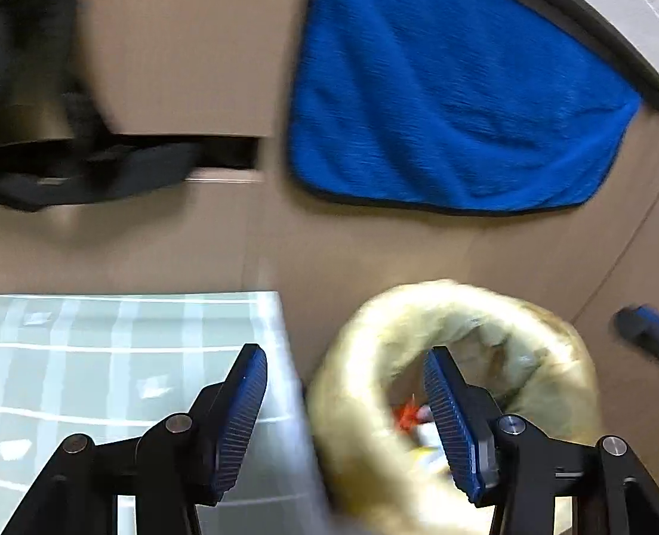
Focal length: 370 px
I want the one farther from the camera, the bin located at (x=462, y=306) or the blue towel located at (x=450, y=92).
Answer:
The bin.
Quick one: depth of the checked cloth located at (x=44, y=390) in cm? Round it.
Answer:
About 17 cm.
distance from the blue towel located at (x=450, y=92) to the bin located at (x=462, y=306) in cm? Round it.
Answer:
About 20 cm.
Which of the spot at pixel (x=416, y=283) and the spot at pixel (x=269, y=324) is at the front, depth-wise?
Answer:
The spot at pixel (x=269, y=324).
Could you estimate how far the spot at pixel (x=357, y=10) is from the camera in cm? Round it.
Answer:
About 16 cm.
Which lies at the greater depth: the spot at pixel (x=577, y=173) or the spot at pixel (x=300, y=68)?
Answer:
The spot at pixel (x=577, y=173).
